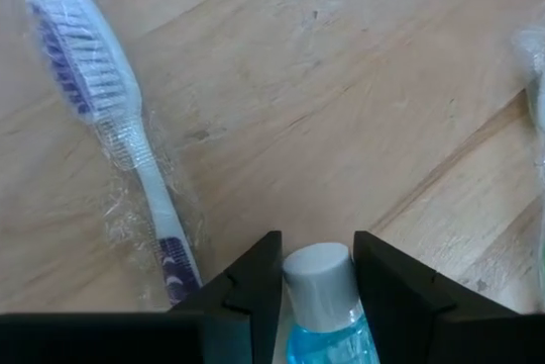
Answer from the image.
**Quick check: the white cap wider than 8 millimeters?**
Yep.

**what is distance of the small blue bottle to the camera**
98 millimeters.

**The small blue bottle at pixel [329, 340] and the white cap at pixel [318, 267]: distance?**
27 millimeters.

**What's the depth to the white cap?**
88 millimeters.

